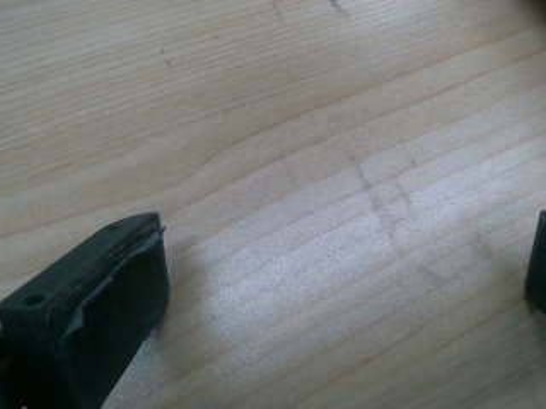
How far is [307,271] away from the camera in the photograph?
99 millimetres

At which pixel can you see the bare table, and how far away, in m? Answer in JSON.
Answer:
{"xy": [304, 171], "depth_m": 0.110}

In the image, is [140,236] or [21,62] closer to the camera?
[140,236]

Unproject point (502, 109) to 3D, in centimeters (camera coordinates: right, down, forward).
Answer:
(7.3, -3.0, 11.1)

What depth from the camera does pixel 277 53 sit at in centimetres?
12.6

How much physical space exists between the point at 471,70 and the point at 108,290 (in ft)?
0.402

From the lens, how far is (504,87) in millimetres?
113

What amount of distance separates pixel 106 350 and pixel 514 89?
0.133m

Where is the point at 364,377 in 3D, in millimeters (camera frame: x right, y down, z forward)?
(22, 42, 89)

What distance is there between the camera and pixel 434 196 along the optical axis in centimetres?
10.3

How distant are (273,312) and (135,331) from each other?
34 mm

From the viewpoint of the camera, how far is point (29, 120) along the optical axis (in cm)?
12.6

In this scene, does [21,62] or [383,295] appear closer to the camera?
[383,295]

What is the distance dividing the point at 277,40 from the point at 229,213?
6.5 cm

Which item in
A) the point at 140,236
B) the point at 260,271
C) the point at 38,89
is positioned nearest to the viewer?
the point at 140,236

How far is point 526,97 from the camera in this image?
111mm

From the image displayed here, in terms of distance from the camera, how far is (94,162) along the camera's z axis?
11.8 centimetres

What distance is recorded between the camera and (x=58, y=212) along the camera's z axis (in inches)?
4.46
